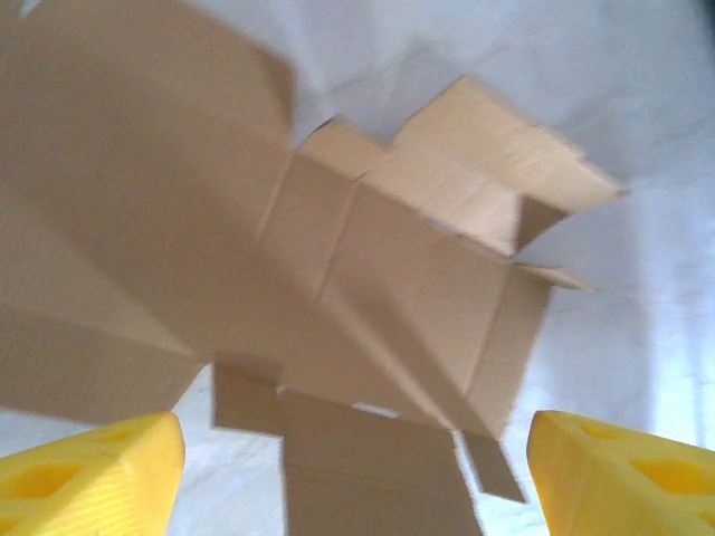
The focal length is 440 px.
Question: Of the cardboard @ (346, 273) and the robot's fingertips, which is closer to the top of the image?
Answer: the cardboard @ (346, 273)

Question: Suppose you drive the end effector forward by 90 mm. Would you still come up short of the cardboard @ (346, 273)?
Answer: yes

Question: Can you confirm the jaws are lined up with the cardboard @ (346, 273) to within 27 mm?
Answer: no

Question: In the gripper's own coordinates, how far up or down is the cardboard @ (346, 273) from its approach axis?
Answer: down 63 mm

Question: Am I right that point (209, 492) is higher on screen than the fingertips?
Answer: no

